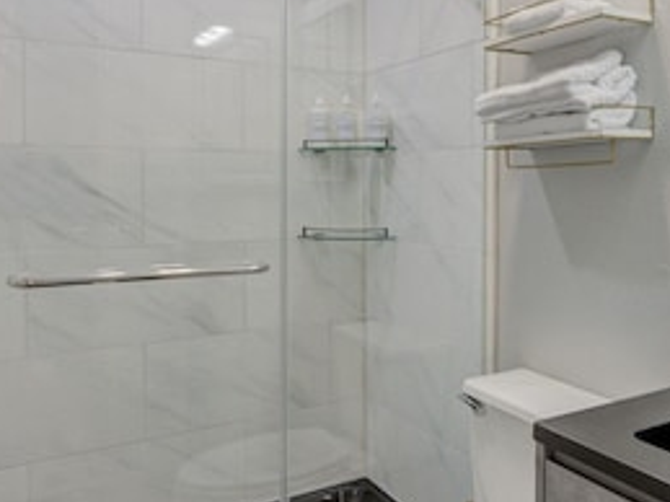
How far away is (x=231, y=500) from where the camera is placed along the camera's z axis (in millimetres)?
2334

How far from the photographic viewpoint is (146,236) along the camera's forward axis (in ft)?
7.33

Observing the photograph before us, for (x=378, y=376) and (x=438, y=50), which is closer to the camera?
(x=438, y=50)

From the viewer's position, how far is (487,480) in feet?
5.27

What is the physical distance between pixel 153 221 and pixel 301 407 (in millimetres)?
760

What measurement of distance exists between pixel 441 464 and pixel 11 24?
178 centimetres

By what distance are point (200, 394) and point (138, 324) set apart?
296 mm

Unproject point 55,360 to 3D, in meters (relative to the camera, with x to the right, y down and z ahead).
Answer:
(-0.78, 0.31, 2.26)

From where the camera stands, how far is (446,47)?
200 cm

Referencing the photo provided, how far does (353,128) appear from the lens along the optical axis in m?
2.31

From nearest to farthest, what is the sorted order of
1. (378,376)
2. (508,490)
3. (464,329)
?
(508,490) < (464,329) < (378,376)

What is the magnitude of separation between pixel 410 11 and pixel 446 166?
533 millimetres

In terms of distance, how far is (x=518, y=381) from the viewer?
1652 mm

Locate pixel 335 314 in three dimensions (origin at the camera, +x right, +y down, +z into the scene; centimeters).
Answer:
(3, 20, 238)

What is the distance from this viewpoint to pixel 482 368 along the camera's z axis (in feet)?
6.30

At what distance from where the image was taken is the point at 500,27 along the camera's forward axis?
1567mm

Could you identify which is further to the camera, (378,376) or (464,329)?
(378,376)

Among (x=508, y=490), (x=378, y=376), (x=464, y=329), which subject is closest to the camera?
(x=508, y=490)

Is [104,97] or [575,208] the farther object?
[104,97]

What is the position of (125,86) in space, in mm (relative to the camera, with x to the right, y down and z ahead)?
(-593, -503, 2178)

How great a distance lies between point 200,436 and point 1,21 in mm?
1353

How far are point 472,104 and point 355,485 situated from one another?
136 centimetres

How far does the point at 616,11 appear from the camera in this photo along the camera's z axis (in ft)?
4.17
